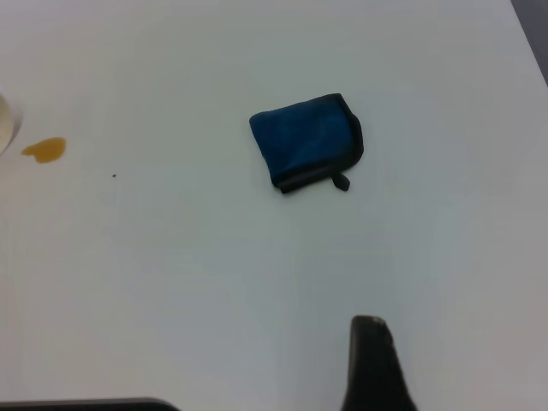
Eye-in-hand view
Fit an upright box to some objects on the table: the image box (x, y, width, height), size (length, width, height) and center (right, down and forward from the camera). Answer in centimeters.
1. dark blue folded cloth: [249, 94, 114, 100]; [11.4, 11.3, 2.0]; [4.1, -6.8, 58.0] cm

